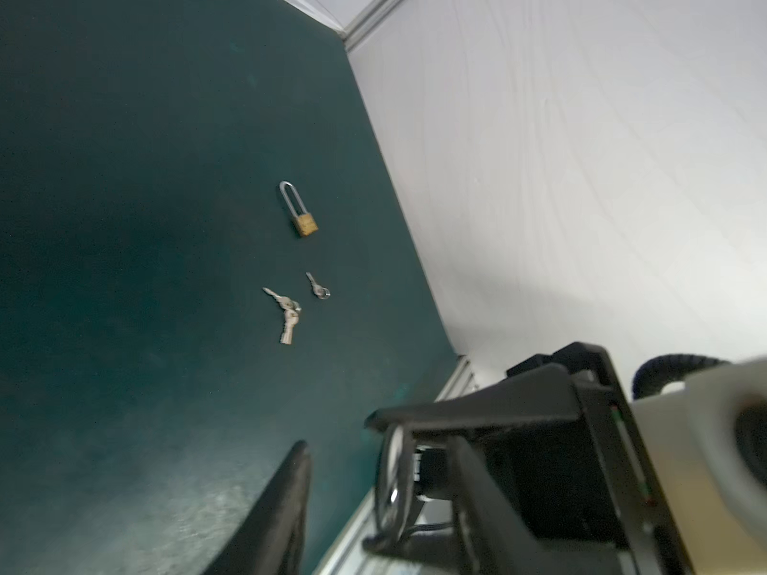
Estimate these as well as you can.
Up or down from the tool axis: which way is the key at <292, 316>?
Down

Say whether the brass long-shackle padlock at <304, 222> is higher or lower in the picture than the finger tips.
Higher

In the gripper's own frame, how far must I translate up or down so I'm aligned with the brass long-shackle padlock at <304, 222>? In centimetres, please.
Down by 4.8 centimetres

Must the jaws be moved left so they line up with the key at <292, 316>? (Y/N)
Y

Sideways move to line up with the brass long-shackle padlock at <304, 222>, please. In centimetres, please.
Left by 9.3 centimetres

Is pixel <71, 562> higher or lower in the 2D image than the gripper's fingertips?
Lower

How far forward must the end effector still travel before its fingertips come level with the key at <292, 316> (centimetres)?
27.1 centimetres

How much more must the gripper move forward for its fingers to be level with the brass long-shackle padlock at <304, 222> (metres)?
0.362 metres

